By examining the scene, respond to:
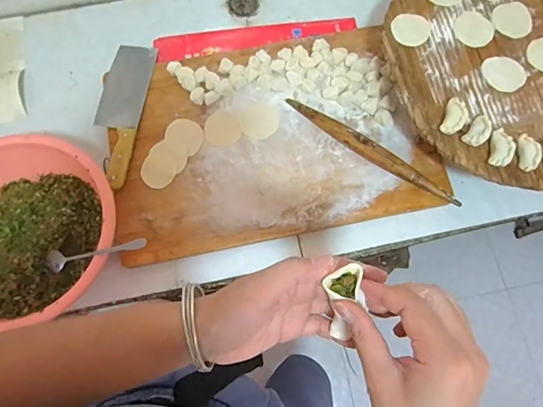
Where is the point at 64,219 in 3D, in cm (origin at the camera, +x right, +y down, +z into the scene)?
(-32.2, 2.4, 61.0)

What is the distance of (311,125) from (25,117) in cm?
53.1

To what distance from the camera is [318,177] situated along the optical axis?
26.59 inches

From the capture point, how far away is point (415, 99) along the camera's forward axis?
0.604 meters

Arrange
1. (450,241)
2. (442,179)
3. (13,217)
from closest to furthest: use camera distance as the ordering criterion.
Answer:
1. (13,217)
2. (442,179)
3. (450,241)

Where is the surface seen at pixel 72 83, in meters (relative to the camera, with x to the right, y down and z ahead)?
(-0.379, -0.228, 0.743)

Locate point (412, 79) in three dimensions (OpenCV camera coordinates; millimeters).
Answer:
(222, -196, 615)

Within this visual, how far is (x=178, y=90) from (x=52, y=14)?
0.326 m

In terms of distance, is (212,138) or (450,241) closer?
(212,138)

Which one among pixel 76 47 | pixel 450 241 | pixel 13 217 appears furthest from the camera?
pixel 450 241

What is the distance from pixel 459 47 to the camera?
2.079ft

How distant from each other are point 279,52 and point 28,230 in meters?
0.518

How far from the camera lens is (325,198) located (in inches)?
26.18

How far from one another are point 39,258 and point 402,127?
63.2 centimetres

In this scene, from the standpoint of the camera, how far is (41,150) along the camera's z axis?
25.12 inches

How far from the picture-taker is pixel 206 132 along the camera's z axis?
0.689m

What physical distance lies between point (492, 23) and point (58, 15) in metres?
0.806

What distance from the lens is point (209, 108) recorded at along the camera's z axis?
2.300ft

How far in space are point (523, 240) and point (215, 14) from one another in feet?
4.201

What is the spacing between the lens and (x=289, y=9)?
2.608 feet

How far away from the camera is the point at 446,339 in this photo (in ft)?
0.735

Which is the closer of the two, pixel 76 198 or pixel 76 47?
pixel 76 198

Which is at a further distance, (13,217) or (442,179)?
(442,179)
